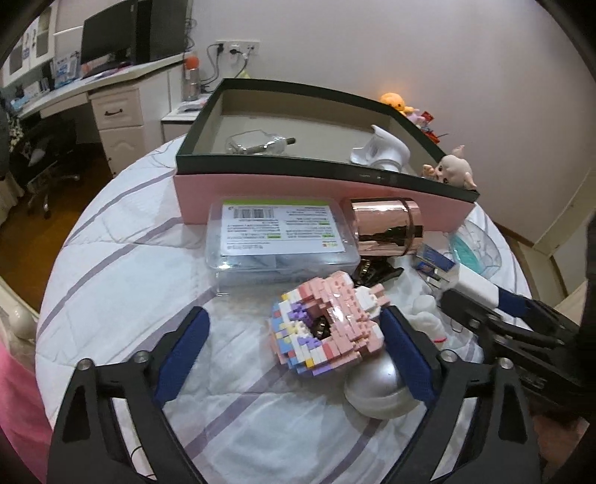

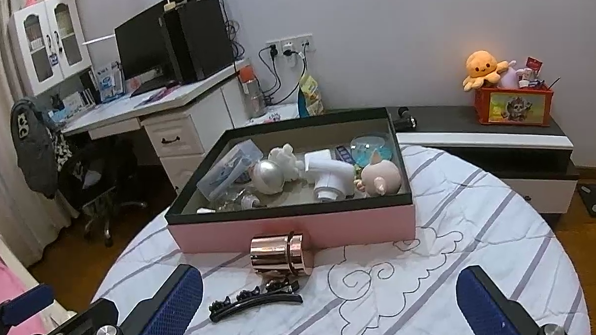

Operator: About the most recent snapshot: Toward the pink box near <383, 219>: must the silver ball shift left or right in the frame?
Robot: right
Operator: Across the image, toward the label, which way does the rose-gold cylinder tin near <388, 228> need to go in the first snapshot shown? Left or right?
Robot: left
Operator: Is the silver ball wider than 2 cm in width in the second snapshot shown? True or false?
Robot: True.
